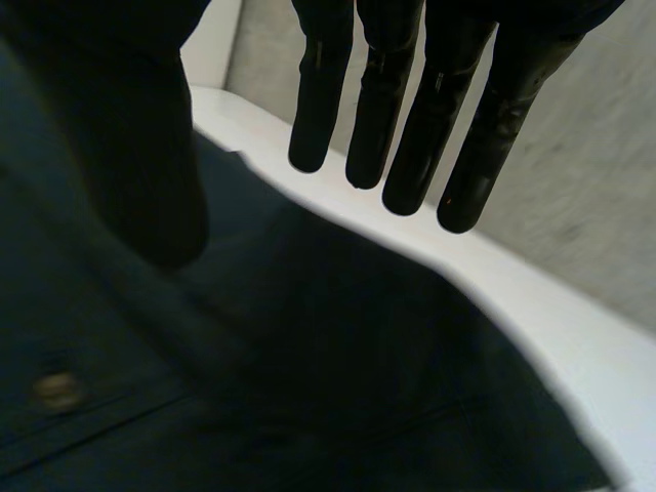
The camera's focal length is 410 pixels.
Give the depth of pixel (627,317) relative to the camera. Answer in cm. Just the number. 56.1
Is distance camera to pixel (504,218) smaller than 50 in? Yes
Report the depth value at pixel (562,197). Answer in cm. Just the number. 58.2
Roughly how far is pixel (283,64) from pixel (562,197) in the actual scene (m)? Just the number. 0.592
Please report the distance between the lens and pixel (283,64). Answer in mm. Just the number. 845
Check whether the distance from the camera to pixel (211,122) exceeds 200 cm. No
